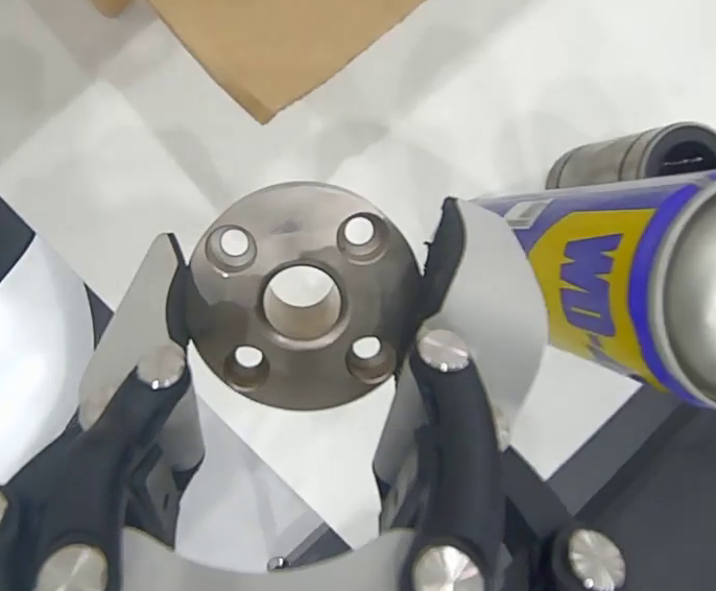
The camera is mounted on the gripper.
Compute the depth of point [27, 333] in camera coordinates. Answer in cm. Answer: 49.4
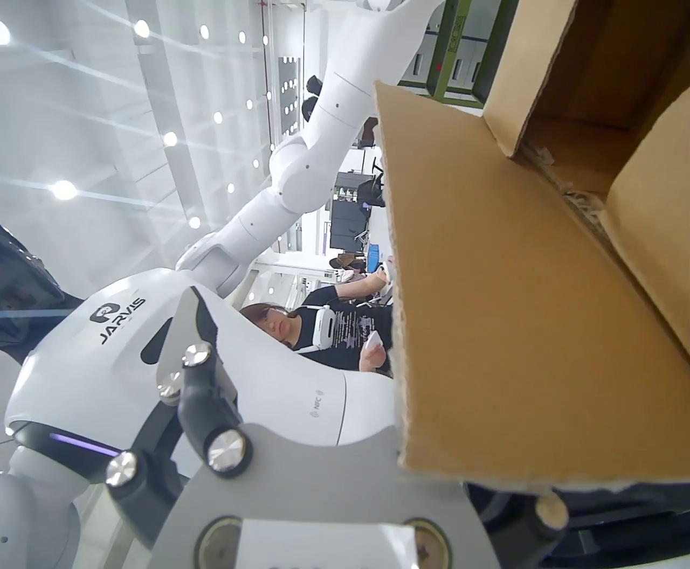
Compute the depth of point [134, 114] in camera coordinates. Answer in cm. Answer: 364.9
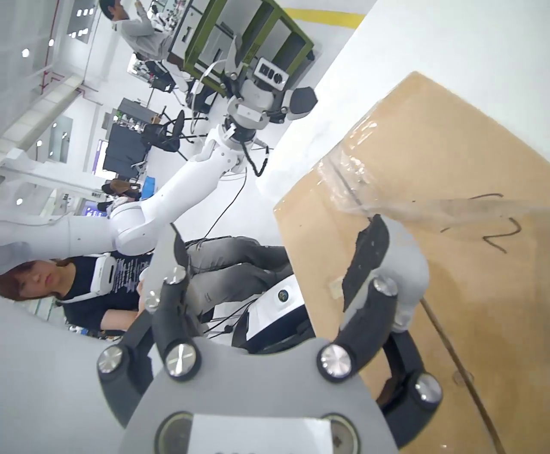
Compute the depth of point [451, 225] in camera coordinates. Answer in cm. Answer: 15.0
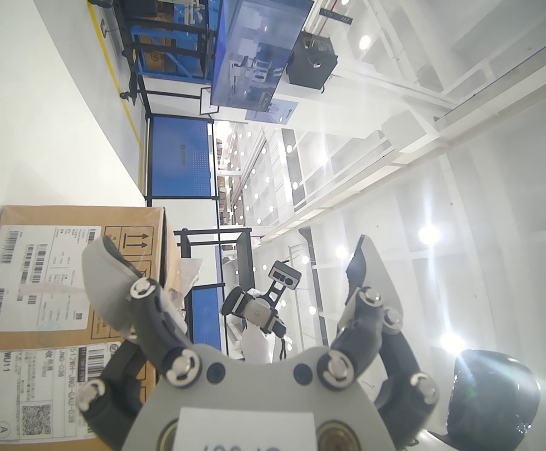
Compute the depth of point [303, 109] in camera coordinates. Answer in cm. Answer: 355.3
